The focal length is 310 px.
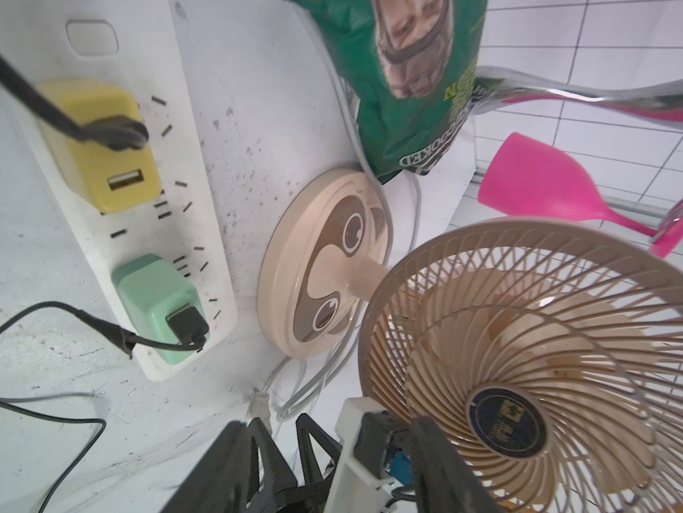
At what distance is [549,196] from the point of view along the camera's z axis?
382 mm

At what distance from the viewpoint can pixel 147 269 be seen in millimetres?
173

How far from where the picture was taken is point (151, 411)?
0.25m

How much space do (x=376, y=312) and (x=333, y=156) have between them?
156 millimetres

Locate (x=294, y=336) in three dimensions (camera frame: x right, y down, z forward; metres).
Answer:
(-0.053, 0.083, 0.346)

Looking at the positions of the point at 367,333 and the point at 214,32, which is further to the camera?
the point at 367,333

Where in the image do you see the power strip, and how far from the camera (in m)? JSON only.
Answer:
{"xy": [141, 58], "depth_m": 0.155}

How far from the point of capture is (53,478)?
0.666 feet

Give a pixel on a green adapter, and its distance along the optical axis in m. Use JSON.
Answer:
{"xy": [158, 307], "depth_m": 0.153}

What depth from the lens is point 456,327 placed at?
247mm

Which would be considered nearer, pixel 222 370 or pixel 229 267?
pixel 229 267

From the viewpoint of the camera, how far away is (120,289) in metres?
0.17

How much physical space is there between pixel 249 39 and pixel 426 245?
0.19 meters

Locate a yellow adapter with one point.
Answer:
[97, 150]

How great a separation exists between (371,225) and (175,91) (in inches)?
10.02

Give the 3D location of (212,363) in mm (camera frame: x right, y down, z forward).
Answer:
(-126, 98, 294)

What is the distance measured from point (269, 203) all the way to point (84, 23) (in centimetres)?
16.3

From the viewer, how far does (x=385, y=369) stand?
0.28m

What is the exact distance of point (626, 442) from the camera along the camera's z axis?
0.22 metres

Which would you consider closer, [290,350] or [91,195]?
[91,195]
